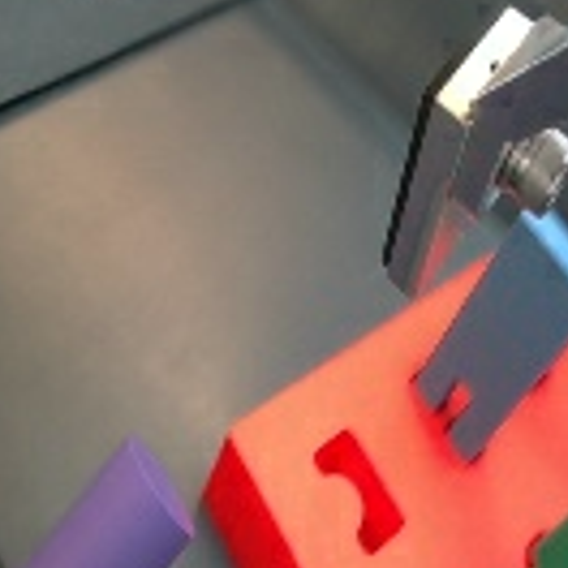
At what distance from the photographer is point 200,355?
1.253ft

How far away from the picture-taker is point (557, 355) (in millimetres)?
295

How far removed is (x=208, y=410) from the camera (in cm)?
36.7

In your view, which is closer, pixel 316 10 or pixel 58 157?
pixel 58 157

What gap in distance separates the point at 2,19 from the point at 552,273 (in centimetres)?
33.8

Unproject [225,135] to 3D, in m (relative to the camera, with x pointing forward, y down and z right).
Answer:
(0.479, -0.081, -0.042)

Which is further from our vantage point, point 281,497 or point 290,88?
point 290,88

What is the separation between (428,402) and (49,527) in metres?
0.191

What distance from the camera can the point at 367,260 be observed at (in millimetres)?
468

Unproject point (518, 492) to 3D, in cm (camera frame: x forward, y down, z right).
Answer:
(35.0, 7.7, 11.5)

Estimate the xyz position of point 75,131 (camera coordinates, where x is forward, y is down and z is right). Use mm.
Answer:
(430, -76, -138)

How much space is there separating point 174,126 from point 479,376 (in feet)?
0.811

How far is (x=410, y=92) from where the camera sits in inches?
21.74

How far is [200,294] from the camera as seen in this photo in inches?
15.83

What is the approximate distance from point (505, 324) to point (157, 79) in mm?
287

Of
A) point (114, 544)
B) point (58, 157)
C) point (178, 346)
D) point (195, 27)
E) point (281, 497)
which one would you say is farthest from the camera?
point (195, 27)

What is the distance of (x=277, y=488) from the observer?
0.302 meters

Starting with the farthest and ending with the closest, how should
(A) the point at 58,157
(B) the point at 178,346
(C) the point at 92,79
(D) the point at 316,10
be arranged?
(D) the point at 316,10
(C) the point at 92,79
(A) the point at 58,157
(B) the point at 178,346

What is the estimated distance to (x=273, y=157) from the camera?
0.486 metres

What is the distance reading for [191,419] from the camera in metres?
0.361

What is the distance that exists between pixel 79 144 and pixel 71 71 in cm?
4.9

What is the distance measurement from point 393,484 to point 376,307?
138mm

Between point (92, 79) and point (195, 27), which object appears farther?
point (195, 27)
